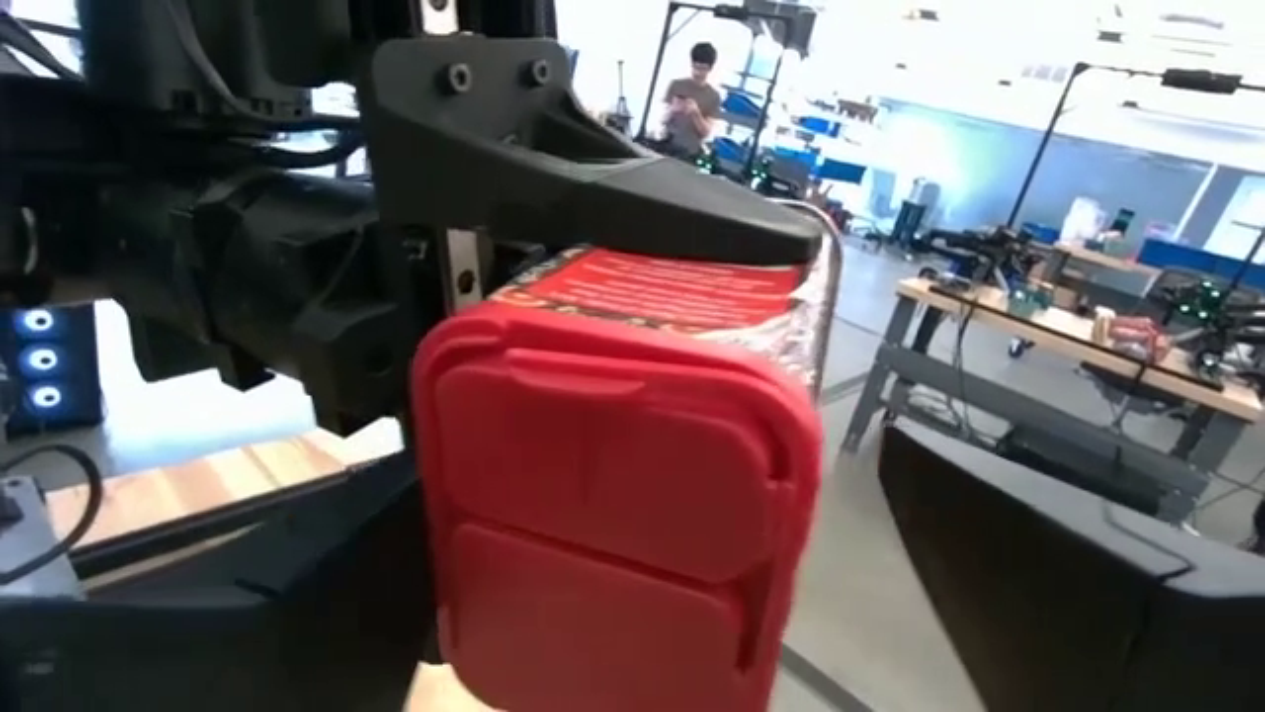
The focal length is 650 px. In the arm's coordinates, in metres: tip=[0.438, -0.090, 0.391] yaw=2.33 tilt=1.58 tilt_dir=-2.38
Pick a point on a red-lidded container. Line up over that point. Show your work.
Red-lidded container: pixel (680, 277)
Spot straight below the gripper: (690, 462)
Gap right in the image ≈ -0.008 m
Gap up in the image ≈ -0.002 m
Image right, in the arm's axes = (cos(yaw), sin(yaw)) = (cos(2.33), sin(2.33)) = (-0.688, 0.725)
Image up, in the arm's axes = (-sin(yaw), cos(yaw)) = (-0.725, -0.688)
Move = gap right · image right + gap up · image up = -0.008 · (-0.688, 0.725) + (-0.002) · (-0.725, -0.688) = (0.007, -0.004) m
New position = tip + move = (0.438, -0.090) + (0.007, -0.004) = (0.445, -0.094) m
Distance to move = √(0.007² + (-0.004)²) = 0.008 m
Lined up before the move (within 0.02 m)? 0.008 < 0.02, so yes
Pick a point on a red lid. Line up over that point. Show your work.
Red lid: pixel (615, 517)
Spot straight below the gripper: (690, 462)
Gap right in the image ≈ -0.014 m
Gap up in the image ≈ -0.032 m
Image right, in the arm's axes = (cos(yaw), sin(yaw)) = (cos(2.33), sin(2.33)) = (-0.688, 0.725)
Image up, in the arm's axes = (-sin(yaw), cos(yaw)) = (-0.725, -0.688)
Move = gap right · image right + gap up · image up = -0.014 · (-0.688, 0.725) + (-0.032) · (-0.725, -0.688) = (0.033, 0.012) m
New position = tip + move = (0.438, -0.090) + (0.033, 0.012) = (0.471, -0.078) m
Distance to move = √(0.033² + 0.012²) = 0.035 m
Lined up before the move (within 0.02 m)? 0.035 ≥ 0.02, so no
